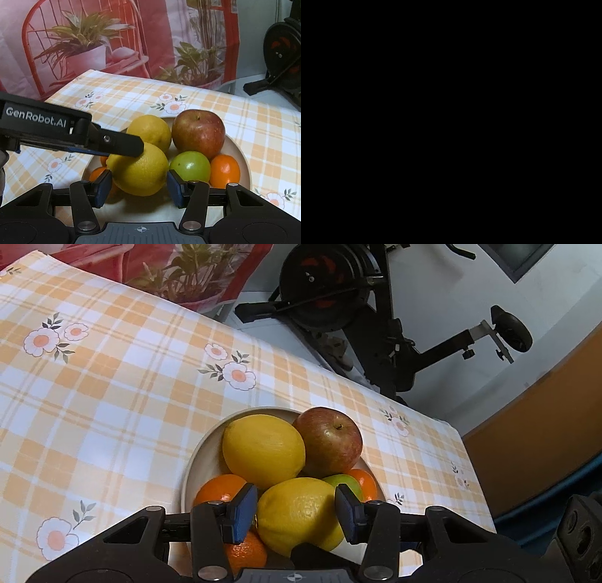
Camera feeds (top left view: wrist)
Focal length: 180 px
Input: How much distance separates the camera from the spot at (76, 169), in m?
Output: Its depth is about 0.248 metres.
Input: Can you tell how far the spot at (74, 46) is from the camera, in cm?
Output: That's 51.9 centimetres.
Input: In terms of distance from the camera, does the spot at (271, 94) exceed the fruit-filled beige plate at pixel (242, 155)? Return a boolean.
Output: True
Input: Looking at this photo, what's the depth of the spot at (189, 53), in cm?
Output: It's 71.1 centimetres away.
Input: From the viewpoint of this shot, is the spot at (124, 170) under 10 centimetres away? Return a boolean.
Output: False
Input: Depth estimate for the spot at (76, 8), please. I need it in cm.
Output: 44.7 centimetres or so.
